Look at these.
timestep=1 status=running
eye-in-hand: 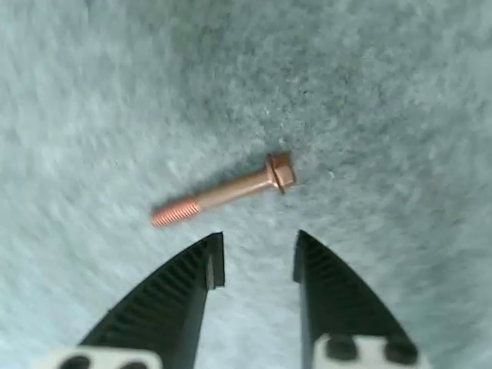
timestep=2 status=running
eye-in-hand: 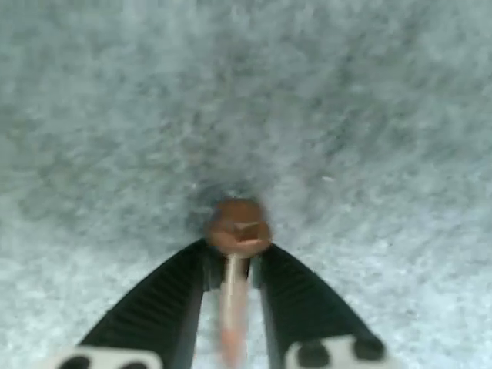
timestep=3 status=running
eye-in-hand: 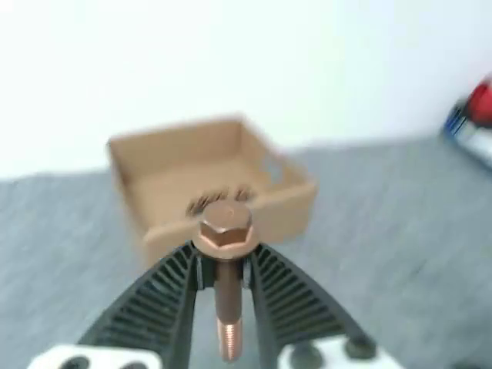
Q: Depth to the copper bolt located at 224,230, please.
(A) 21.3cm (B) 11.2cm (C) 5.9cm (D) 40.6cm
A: B
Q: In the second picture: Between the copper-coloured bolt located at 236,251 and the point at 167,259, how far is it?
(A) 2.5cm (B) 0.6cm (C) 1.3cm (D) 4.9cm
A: A
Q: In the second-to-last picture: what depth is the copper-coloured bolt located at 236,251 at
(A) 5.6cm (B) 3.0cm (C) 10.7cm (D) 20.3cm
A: C
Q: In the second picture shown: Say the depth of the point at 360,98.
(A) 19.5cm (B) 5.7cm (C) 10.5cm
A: C
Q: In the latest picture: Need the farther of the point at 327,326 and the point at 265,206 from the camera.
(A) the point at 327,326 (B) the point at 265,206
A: B
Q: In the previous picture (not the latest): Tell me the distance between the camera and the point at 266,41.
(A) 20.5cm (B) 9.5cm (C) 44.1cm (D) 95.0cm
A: B
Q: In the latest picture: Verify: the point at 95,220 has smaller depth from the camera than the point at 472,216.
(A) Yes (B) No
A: A
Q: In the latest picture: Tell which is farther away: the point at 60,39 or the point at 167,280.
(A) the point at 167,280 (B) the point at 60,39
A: B
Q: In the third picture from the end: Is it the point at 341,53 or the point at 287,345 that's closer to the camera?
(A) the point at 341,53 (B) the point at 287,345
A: A
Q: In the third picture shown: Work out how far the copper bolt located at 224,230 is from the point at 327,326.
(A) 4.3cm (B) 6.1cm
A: A
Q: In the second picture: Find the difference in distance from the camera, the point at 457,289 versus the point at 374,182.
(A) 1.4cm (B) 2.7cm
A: B
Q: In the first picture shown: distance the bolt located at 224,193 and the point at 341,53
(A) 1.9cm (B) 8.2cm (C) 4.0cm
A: B
